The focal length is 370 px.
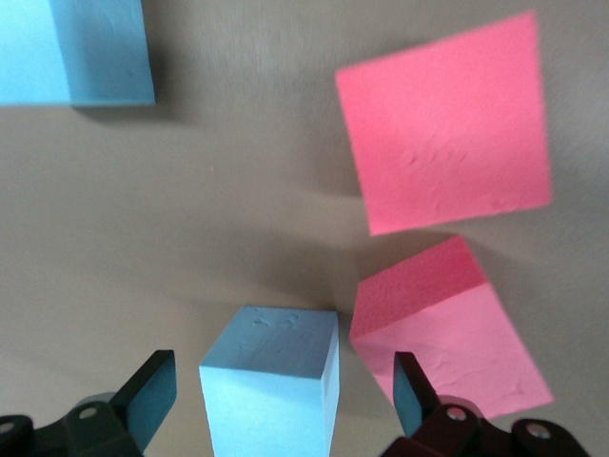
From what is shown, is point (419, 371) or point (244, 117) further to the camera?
point (244, 117)

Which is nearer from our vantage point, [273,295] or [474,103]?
[474,103]

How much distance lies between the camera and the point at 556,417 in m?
0.212

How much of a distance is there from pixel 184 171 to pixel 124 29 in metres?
0.075

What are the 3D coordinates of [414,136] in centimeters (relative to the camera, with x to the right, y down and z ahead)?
(3.6, -3.2, 12.4)

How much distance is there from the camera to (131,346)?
26.3 centimetres

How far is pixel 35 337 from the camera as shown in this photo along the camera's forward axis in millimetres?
281

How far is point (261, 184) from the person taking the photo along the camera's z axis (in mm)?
205

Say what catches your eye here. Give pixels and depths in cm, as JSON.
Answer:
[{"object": "light blue block", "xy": [271, 382], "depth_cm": 17.3}]

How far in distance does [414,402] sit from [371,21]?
16.0 centimetres

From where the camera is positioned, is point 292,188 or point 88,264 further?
point 88,264

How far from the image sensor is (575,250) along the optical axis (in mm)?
181

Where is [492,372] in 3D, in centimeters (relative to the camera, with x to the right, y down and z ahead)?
(7.5, 5.7, 14.8)

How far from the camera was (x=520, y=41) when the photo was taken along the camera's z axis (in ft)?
0.361

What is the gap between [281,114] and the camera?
7.49 inches

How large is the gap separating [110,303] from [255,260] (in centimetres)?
11.5

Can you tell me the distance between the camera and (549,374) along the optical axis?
0.204 meters

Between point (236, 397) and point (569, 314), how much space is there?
0.580 feet
